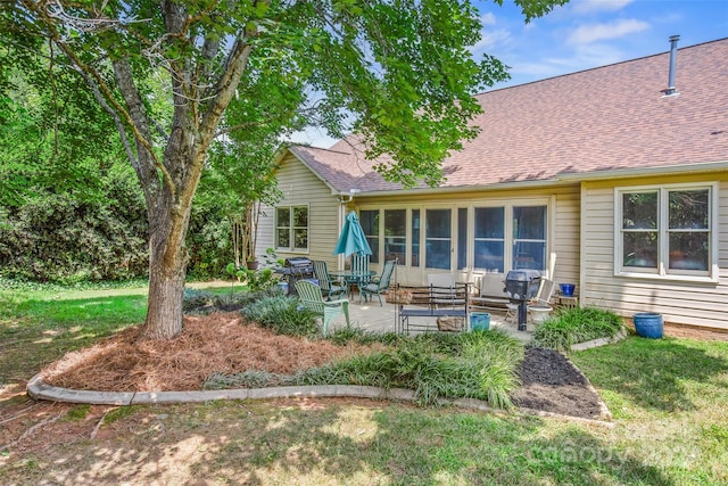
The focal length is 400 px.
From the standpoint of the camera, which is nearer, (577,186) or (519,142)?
(577,186)

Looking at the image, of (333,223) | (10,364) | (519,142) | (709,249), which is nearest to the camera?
(10,364)

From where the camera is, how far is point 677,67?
9789 millimetres

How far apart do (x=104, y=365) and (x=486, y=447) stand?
4.39 meters

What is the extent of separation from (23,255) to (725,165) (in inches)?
677

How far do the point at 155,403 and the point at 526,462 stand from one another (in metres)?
3.57

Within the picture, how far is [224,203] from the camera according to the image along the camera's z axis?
533 inches

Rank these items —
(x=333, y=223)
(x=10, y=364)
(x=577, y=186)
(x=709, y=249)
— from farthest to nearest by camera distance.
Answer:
(x=333, y=223) → (x=577, y=186) → (x=709, y=249) → (x=10, y=364)

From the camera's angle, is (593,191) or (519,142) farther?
(519,142)

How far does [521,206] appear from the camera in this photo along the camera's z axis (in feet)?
29.6

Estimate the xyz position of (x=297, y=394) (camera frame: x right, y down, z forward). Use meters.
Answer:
(-0.72, 1.65, 4.30)

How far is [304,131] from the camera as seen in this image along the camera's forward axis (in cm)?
887

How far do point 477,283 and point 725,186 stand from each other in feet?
15.9

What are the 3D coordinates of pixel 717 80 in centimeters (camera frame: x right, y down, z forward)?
(777, -358, 870)

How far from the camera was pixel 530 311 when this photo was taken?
7.41m

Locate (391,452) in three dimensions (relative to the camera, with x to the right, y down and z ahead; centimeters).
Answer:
(22, 166, 313)

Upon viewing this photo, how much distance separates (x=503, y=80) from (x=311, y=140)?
4130mm

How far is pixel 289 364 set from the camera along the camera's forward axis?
195 inches

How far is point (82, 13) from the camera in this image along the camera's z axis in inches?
215

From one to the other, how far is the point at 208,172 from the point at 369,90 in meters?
5.66

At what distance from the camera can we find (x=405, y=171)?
1065 centimetres

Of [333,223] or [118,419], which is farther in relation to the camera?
[333,223]

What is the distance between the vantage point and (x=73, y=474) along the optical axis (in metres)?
2.90
